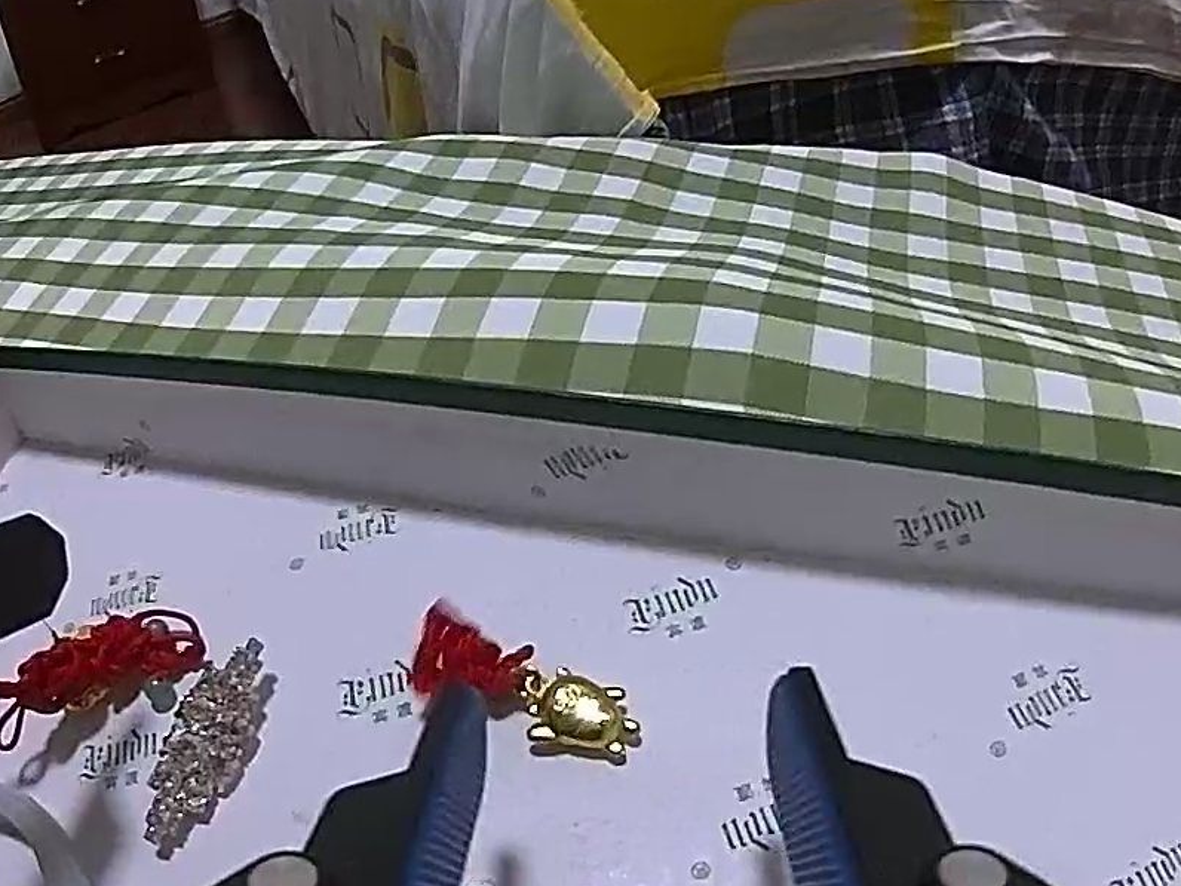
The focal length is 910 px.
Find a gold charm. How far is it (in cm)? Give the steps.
Location: (579, 719)
Edges: (526, 708), (638, 725)
Apparent size = √((638 − 526)² + (725 − 708)²) = 113 px
True size ≈ 2.0 cm
Distance = focal length × true size ÷ apparent size = 910 × 2.0 ÷ 113 = 16.1 cm
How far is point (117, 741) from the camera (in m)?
0.16
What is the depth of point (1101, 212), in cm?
32.0
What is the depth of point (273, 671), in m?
0.17
